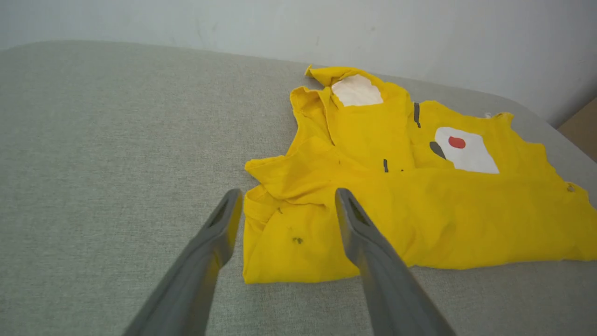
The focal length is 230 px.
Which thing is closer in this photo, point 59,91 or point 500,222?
point 500,222

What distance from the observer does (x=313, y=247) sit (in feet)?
0.506

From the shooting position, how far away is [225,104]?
0.275 meters

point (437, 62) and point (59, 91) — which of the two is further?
point (437, 62)

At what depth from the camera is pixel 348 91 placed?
30.6cm

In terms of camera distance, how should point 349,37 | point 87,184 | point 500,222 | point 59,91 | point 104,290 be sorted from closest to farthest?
1. point 104,290
2. point 87,184
3. point 500,222
4. point 59,91
5. point 349,37

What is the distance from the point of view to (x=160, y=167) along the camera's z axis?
0.199 metres

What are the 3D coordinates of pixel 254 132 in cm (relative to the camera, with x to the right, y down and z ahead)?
(-4.5, -3.1, 24.7)

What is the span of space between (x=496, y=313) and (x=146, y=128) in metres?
0.364

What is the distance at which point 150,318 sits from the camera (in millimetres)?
52

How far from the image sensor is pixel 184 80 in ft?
0.992

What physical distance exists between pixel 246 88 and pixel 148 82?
12.2 centimetres

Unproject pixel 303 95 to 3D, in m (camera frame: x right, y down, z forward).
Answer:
(0.008, -0.081, 0.284)

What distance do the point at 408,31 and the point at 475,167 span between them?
431mm

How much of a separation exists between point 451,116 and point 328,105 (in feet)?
0.621

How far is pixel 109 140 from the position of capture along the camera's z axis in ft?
0.694

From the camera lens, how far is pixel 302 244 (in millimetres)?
155

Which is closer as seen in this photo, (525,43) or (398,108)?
(398,108)

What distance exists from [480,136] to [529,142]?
0.116m

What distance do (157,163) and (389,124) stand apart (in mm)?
242

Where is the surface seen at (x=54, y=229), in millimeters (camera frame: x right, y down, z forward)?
(-170, 48, 154)

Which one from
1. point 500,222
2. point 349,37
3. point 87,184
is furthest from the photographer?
point 349,37

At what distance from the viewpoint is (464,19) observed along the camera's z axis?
54.0 cm
